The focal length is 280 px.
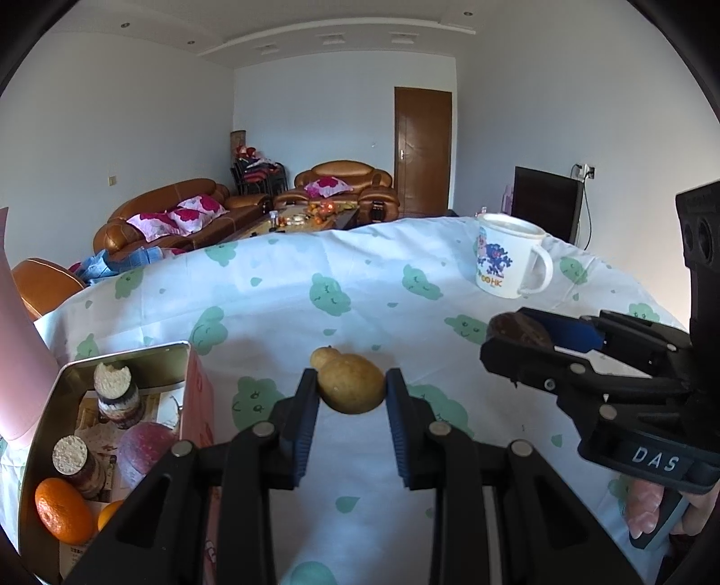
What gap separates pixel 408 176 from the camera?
12.645ft

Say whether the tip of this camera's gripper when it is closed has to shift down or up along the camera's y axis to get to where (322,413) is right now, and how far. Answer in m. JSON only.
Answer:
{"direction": "down", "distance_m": 0.041}

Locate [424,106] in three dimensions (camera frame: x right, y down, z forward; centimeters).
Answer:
(110.1, -305.8, 324.3)

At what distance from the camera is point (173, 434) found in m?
0.115

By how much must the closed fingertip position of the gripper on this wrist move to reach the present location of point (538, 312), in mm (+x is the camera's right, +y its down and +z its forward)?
(108, -32, 2)

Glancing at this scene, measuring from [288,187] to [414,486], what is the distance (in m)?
4.510

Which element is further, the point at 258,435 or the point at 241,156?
the point at 241,156

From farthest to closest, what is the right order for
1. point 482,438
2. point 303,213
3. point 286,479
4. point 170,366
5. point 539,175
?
point 303,213 > point 539,175 > point 170,366 > point 482,438 > point 286,479

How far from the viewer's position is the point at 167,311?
264 millimetres

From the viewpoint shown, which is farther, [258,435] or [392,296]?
[392,296]

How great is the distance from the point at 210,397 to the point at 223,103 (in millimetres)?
4748

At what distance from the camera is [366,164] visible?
3766mm

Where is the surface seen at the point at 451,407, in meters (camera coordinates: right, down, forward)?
(0.075, 0.075, 0.187)

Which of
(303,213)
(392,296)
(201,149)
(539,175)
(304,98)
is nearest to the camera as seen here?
(392,296)

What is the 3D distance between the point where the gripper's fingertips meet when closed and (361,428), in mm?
66

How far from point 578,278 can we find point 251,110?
15.708 feet

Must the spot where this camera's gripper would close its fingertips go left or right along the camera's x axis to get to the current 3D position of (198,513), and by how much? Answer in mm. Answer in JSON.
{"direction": "left", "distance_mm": 40}

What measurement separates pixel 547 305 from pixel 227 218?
2830 millimetres

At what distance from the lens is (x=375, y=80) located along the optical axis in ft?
10.103

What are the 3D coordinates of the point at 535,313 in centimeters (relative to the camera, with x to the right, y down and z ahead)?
(10.6, 0.3, 13.3)

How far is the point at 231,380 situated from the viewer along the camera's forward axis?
0.695 feet

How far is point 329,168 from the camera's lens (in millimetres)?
3491

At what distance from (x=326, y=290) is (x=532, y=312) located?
0.790 ft

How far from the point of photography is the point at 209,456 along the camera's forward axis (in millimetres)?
65

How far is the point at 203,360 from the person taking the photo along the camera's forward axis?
23.2 centimetres

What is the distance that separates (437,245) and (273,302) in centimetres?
24.8

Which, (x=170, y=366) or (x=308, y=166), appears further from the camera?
(x=308, y=166)
